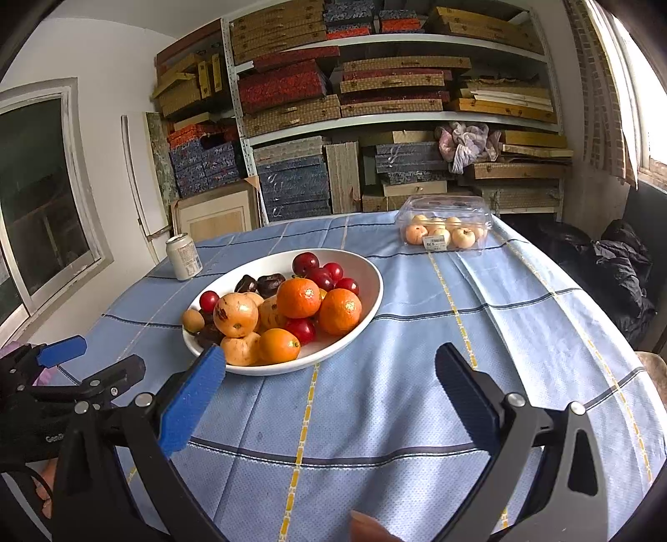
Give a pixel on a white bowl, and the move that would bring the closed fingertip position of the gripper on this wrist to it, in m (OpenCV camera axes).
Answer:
(371, 271), offset (0.052, -0.040, 0.194)

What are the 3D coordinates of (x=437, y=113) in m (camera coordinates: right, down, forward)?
(0.547, -0.814, 1.021)

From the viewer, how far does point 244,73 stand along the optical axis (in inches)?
41.23

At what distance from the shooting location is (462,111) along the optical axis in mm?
959

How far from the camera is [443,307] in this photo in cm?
28.6

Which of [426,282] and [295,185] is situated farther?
[295,185]

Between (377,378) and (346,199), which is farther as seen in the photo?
(346,199)

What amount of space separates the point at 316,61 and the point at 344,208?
82.9cm

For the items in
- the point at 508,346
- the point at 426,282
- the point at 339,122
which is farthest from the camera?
the point at 339,122

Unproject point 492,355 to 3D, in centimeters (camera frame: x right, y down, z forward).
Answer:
(16.0, 7.9, 20.7)

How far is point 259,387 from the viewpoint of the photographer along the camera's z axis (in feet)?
0.75

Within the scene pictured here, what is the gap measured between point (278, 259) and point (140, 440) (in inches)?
14.97

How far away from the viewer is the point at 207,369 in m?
0.09

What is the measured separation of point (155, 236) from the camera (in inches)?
52.37

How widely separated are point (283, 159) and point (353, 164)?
1.262 ft

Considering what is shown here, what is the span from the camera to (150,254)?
130.0cm

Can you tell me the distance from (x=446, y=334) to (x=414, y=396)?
0.282ft

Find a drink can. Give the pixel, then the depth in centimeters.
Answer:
[184,262], 46.1 centimeters

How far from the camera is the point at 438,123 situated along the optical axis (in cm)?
115.4
